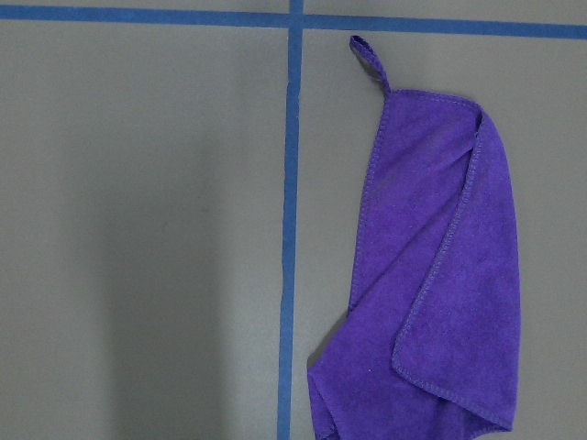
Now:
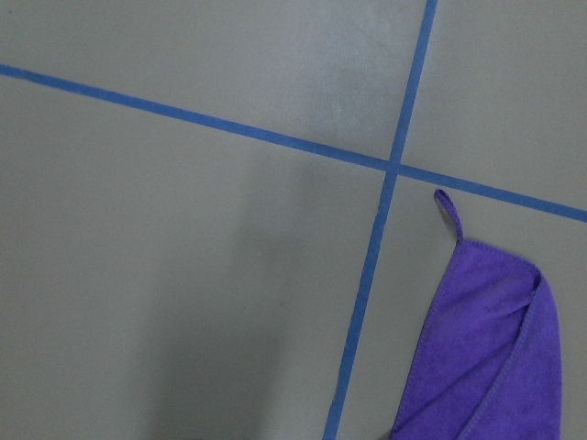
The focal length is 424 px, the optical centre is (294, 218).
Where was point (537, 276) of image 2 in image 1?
[478, 113]
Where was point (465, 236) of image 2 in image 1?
[392, 86]
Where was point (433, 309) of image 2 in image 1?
[369, 177]
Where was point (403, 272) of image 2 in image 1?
[329, 145]
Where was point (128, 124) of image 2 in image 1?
out of view
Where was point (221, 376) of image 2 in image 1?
[158, 299]
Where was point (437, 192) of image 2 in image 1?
[353, 39]
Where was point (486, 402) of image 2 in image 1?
[439, 261]
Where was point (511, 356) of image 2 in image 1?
[459, 208]
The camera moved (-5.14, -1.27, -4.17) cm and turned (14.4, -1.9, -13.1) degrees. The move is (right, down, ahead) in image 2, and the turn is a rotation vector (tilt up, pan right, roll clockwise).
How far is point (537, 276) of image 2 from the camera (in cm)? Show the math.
Same point in image 1: (478, 113)
Lens distortion: small
Without the rotation = (478, 113) rotated by (-14.4, 1.9, 13.1) degrees = (498, 266)
Disparity in x = 498 - 537 = -39 px
Pixels from centre = 498 - 294 = 204 px
Depth = (focal length * move right - pixels from centre * move ahead) / disparity = (424 * (-5.14) - 204 * (-4.17)) / (-39) = (-2179.36 - (-850.68)) / (-39) = -1328.68 / (-39) = 34.1 cm
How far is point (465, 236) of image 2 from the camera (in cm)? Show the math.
Same point in image 1: (392, 86)
Lens distortion: small
Without the rotation = (392, 86) rotated by (-14.4, 1.9, 13.1) degrees = (418, 221)
Disparity in x = 418 - 465 = -47 px
Pixels from centre = 418 - 294 = 124 px
Depth = (focal length * move right - pixels from centre * move ahead) / disparity = (424 * (-5.14) - 124 * (-4.17)) / (-47) = (-2179.36 - (-517.08)) / (-47) = -1662.28 / (-47) = 35.4 cm
